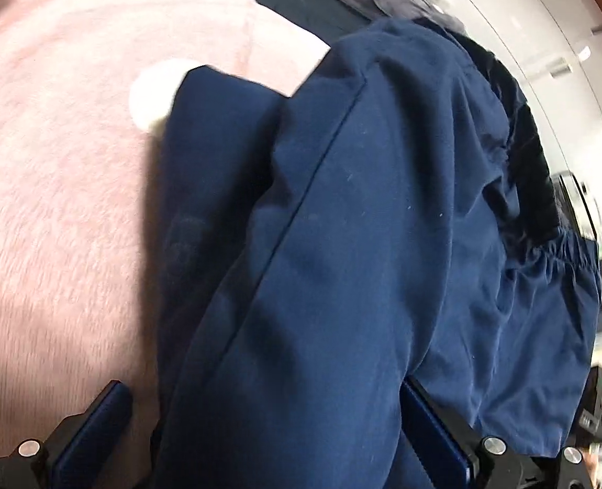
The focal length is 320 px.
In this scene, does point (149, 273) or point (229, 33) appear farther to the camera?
point (229, 33)

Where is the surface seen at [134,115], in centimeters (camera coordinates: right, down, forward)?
(-7.1, -5.9, 12.0)

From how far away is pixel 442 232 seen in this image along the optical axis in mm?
102

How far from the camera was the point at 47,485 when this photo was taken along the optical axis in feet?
0.132

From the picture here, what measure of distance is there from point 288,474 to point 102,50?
191mm

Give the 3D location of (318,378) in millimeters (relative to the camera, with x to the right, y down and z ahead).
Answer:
(5, 31, 70)

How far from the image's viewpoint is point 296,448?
0.205 feet

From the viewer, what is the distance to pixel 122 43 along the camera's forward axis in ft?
0.415

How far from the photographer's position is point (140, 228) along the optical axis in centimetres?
10.7

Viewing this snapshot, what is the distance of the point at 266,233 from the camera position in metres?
0.082

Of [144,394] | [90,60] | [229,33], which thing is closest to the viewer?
[144,394]

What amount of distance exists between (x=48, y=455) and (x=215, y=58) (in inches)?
7.94

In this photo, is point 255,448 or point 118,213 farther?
point 118,213

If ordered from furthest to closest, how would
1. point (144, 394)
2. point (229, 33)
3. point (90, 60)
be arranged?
point (229, 33) → point (90, 60) → point (144, 394)

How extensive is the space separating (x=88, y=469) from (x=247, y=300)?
0.069 metres

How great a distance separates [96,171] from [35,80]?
2.41 inches

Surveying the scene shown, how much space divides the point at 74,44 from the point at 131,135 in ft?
0.230

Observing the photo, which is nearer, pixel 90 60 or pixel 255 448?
pixel 255 448

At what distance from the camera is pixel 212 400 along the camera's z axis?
0.066 metres

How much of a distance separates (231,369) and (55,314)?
0.064 m

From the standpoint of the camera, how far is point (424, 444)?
8.0 centimetres

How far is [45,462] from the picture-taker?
1.79 inches

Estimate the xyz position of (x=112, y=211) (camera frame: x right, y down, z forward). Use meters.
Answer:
(-0.068, -0.014, 0.102)
